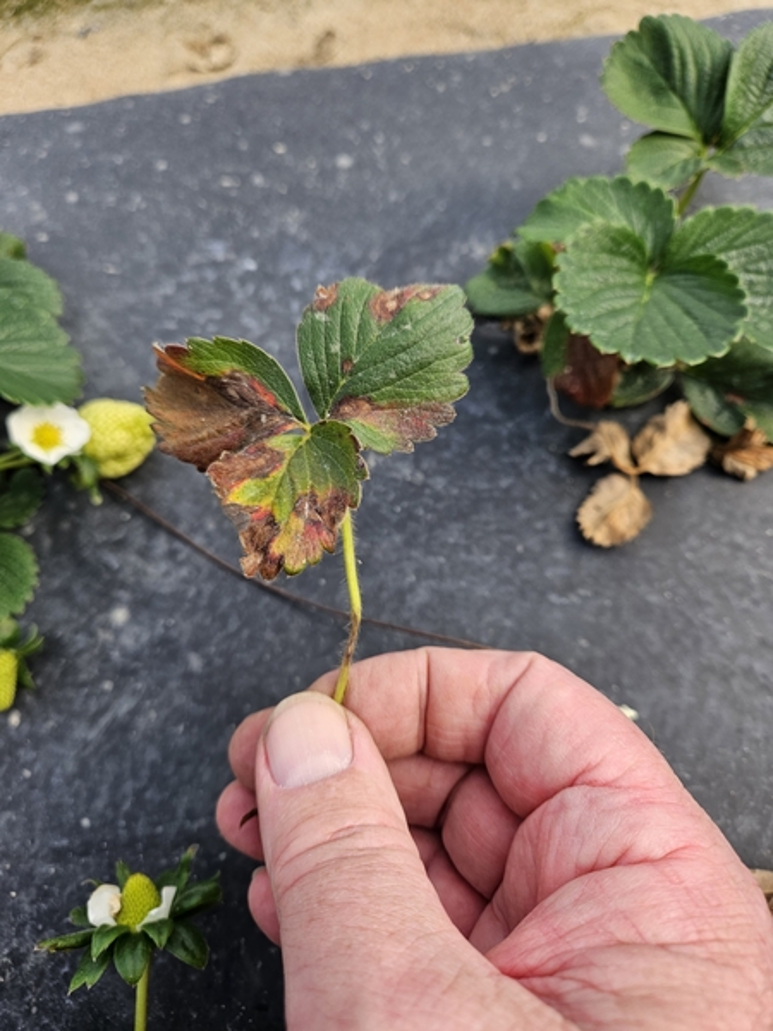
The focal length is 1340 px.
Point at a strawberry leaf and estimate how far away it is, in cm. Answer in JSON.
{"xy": [385, 359], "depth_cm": 30.0}
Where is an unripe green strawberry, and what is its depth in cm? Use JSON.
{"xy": [117, 435], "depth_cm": 41.3}
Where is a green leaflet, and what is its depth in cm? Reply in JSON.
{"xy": [646, 299], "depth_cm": 38.5}
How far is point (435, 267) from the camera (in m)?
0.485
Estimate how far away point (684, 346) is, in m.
0.372
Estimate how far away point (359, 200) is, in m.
0.501
